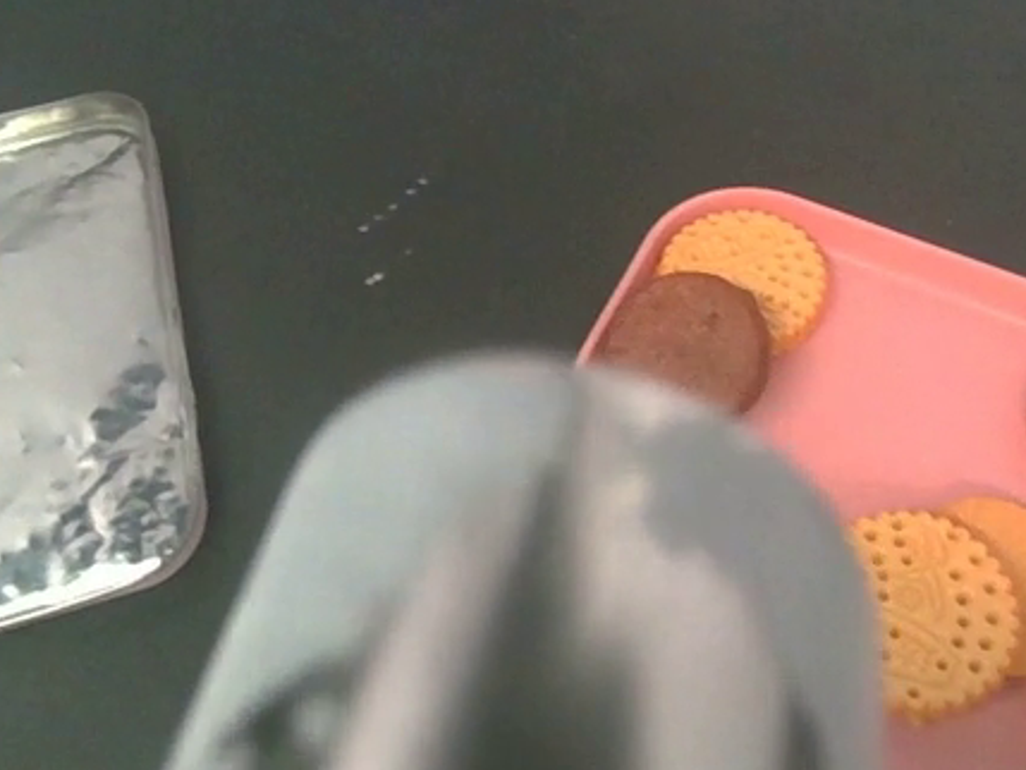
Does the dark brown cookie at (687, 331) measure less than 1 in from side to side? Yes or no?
no
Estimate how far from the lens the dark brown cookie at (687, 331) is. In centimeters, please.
27.5 cm
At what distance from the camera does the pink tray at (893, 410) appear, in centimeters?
28.4 cm
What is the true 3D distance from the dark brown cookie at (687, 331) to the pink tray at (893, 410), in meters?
0.063 m
